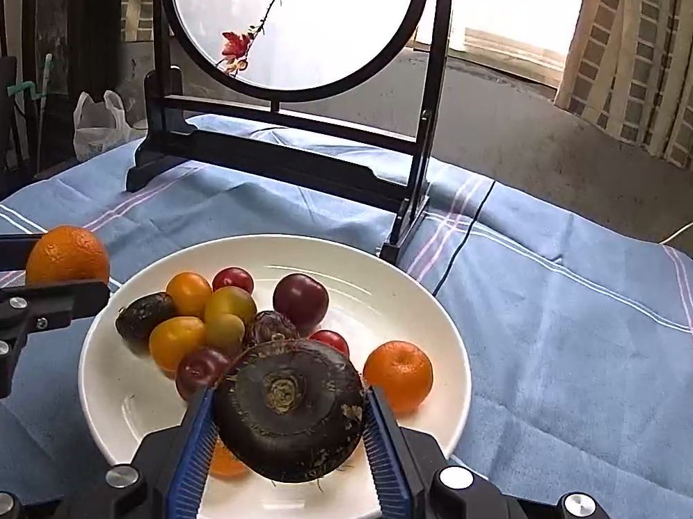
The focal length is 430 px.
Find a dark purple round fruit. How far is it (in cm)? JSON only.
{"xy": [301, 299], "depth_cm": 30.2}
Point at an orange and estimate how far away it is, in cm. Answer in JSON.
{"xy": [398, 368], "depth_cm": 24.9}
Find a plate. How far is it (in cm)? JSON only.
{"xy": [378, 302], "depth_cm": 33.8}
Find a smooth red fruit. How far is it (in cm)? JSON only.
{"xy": [227, 277], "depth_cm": 32.5}
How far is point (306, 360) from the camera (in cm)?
11.6
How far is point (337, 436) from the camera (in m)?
0.105
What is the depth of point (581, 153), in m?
0.829
